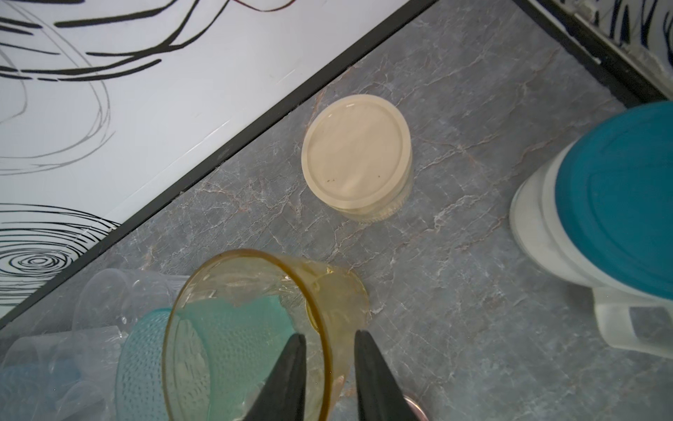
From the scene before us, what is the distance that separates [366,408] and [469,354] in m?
0.163

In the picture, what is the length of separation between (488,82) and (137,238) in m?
0.460

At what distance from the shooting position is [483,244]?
191 mm

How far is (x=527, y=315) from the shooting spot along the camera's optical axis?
17.4 centimetres

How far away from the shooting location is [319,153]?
173 mm

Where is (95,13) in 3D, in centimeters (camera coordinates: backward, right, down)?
(-18.4, -18.2, -14.3)

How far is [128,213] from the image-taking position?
379mm

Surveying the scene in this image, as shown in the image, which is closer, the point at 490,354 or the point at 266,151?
the point at 490,354

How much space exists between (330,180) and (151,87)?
0.221 meters

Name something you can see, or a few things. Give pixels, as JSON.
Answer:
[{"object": "amber see-through tumbler", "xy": [334, 291]}]

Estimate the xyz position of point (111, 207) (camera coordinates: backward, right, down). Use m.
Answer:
(-0.358, -0.330, -0.002)

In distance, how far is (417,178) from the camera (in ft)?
0.716

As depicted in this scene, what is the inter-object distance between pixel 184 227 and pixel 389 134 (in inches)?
11.23

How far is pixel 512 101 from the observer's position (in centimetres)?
20.1

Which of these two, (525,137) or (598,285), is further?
(525,137)

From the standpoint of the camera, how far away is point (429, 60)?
0.767 feet

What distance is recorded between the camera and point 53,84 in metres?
0.210

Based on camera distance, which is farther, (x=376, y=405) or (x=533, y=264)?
(x=533, y=264)
